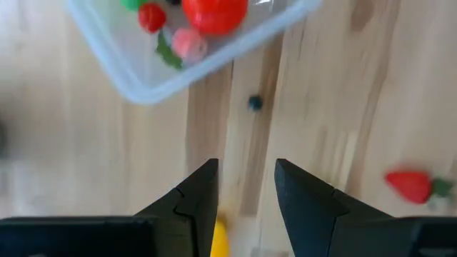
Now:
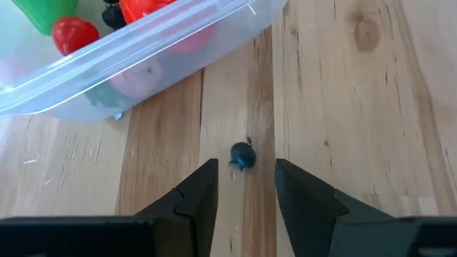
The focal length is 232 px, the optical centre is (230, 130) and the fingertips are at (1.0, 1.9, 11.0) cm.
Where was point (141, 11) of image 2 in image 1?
[195, 11]
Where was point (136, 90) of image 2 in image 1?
[193, 60]
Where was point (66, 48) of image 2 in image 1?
[147, 27]
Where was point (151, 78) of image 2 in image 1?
[200, 55]
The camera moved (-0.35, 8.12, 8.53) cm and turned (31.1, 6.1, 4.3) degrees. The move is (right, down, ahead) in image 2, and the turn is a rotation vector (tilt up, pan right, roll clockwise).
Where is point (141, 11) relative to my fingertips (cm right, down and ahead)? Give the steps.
Match in image 1: (195, 11)
Lens distortion: small
Corrected for the turn = (195, 11) rotated by (-31.1, -6.1, -4.3) degrees = (170, 149)
Shift in y = 149 - 11 = 138 px
Pixels from centre = 149 - 130 = 19 px
Depth = (focal length · move down - pixels from centre · move ahead) / shift = (232 · 8.12 - 19 · 8.53) / 138 = (1883.84 - 162.07) / 138 = 1721.77 / 138 = 12.5 cm
Right of the camera = (x - centre x) · depth / focal length = (141 - 230) · 12.5 / 232 = -4.8 cm
Down from the camera = (y - centre y) · depth / focal length = (11 - 130) · 12.5 / 232 = -6.4 cm
From the fingertips = (right, down, depth) - fingertips = (-4.8, -6.4, 12.5) - (1.0, 1.9, 11.0) = (-5.8, -8.3, 1.5) cm
If I closed now, would that point be between the fingertips? no
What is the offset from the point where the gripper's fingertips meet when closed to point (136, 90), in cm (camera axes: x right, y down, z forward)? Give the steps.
Match in image 1: (193, 60)
Lens distortion: small
Corrected for the turn = (193, 60) rotated by (-31.1, -6.1, -4.3) degrees = (167, 193)
Shift in y = 193 - 90 = 103 px
Pixels from centre = 193 - 130 = 63 px
Depth = (focal length · move down - pixels from centre · move ahead) / shift = (232 · 8.12 - 63 · 8.53) / 103 = (1883.84 - 537.39) / 103 = 1346.45 / 103 = 13.1 cm
Right of the camera = (x - centre x) · depth / focal length = (136 - 230) · 13.1 / 232 = -5.3 cm
Down from the camera = (y - centre y) · depth / focal length = (90 - 130) · 13.1 / 232 = -2.3 cm
From the fingertips = (right, down, depth) - fingertips = (-5.3, -2.3, 13.1) - (1.0, 1.9, 11.0) = (-6.3, -4.2, 2.1) cm
If I closed now, would that point be between the fingertips? no
